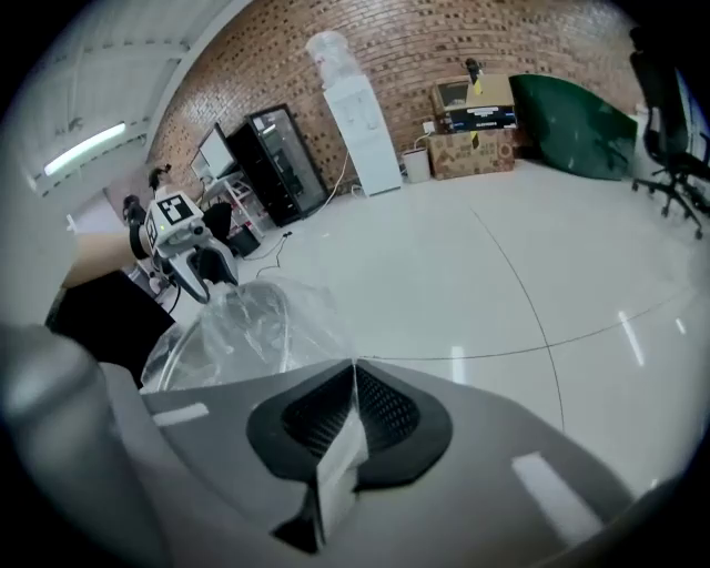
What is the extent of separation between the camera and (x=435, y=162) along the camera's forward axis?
0.958m

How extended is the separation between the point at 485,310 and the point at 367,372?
1.299 ft

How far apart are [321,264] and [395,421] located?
2.392ft

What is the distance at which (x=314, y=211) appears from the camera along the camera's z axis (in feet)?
4.923

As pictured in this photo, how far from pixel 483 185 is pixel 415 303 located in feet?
3.011

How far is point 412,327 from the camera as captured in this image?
1.281 ft

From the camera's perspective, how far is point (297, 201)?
1.411 m

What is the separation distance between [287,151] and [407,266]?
146.6cm

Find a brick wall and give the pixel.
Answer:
[445,46]

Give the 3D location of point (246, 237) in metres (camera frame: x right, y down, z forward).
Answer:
(-0.997, -0.364, 1.356)

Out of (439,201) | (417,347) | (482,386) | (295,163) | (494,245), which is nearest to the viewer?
(482,386)

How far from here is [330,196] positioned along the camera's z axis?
156.3 centimetres

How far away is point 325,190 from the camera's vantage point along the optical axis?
5.026 ft

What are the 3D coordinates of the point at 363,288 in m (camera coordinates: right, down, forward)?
(0.025, 0.037, 0.550)

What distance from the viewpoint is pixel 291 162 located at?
1.255 meters

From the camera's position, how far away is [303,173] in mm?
1358

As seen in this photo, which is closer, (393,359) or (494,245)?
(393,359)

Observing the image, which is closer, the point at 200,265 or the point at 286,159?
the point at 200,265

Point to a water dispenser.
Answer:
(361, 123)

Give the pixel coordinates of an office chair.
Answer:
(667, 134)
